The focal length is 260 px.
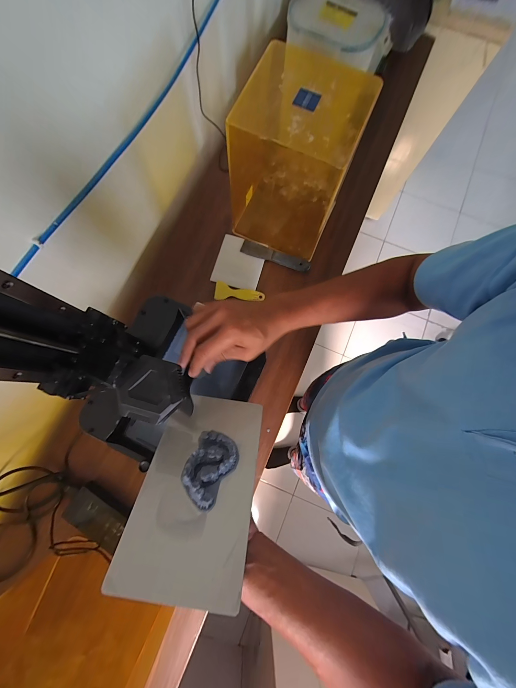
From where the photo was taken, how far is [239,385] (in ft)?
1.580

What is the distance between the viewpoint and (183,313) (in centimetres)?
47.1

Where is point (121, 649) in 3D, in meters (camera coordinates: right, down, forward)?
(-0.194, 0.434, 0.363)

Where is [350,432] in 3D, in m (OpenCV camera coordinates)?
(0.119, 0.113, 0.327)

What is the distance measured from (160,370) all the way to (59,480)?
1.520 feet

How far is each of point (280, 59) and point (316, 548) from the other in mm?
1707

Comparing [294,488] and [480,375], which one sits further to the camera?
[294,488]

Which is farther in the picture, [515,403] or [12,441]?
[12,441]

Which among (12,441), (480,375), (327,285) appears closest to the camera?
(480,375)

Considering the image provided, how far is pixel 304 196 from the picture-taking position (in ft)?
1.574

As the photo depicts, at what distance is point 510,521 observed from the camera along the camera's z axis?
16.3 cm

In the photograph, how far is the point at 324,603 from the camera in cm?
29.1

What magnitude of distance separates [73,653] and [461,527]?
507 mm

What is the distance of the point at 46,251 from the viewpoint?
0.422m

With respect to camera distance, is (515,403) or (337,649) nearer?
(515,403)

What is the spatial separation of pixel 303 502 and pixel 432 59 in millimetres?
1863

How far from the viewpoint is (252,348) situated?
35.1cm

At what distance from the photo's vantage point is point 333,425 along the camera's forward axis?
1.210 ft

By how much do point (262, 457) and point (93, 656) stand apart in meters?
0.365

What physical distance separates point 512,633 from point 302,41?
0.793 metres

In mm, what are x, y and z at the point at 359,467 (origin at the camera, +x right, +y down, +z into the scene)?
(128, 155, 321)

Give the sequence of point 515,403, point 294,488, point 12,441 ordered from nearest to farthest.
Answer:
1. point 515,403
2. point 12,441
3. point 294,488

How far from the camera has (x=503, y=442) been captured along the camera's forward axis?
0.169 m
